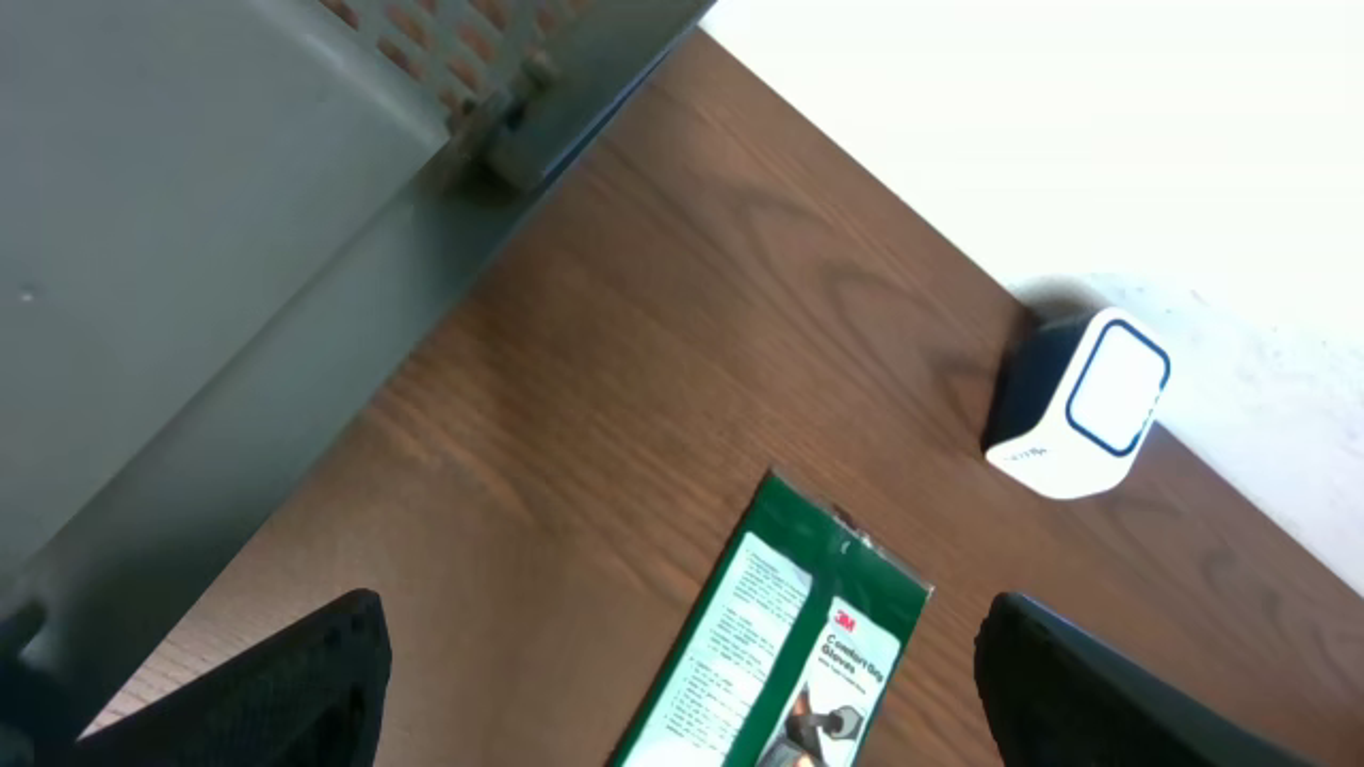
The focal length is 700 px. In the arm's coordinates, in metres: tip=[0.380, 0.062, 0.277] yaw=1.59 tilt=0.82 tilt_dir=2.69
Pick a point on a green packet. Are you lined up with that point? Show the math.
Green packet: pixel (789, 648)
Spot straight below the gripper: (431, 581)
Gap right in the image ~ 0.202 m
Gap up in the image ~ -0.038 m
Image right, in the arm's axes = (cos(yaw), sin(yaw)) = (cos(1.59), sin(1.59)) = (-0.019, 1.000)
Image up, in the arm's axes = (-sin(yaw), cos(yaw)) = (-1.000, -0.019)
Move = gap right * image right + gap up * image up = 0.202 * (-0.019, 1.000) + (-0.038) * (-1.000, -0.019) = (0.034, 0.203) m
Goal = tip + move = (0.380, 0.062) + (0.034, 0.203) = (0.414, 0.265) m
Length of the move = sqrt(0.034**2 + 0.203**2) = 0.206 m
Lined up (within 0.02 m)? 0.206 >= 0.02, so no
